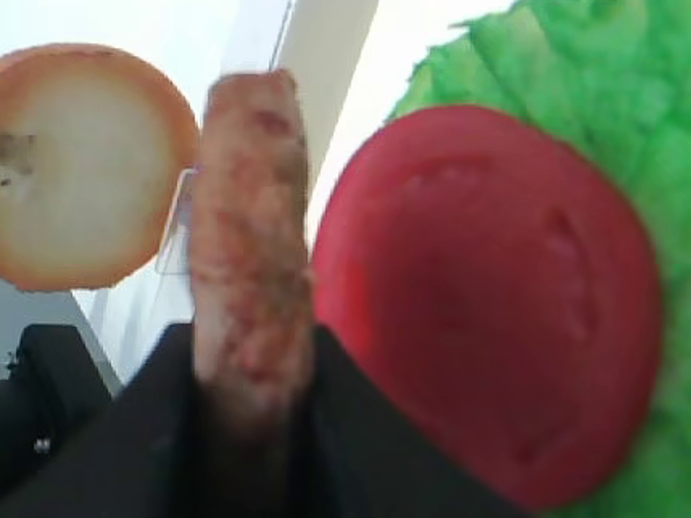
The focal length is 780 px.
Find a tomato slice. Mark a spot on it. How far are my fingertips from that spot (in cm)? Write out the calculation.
Where the fingertips would meet: pixel (245, 374), depth ≈ 12.2 cm
Tomato slice: pixel (488, 285), depth ≈ 15.4 cm
Forward = object depth - fingertip depth = 15.4 - 12.2 = 3.2 cm
Right of the fingertips ≈ 4.8 cm
Down from the fingertips ≈ -1.1 cm
Distance = √(forward² + right² + down²) = √(3.2² + 4.8² + (-1.1)²) = 5.9 cm
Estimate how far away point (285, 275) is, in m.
0.095
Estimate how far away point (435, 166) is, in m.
0.165
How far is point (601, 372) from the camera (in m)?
0.136
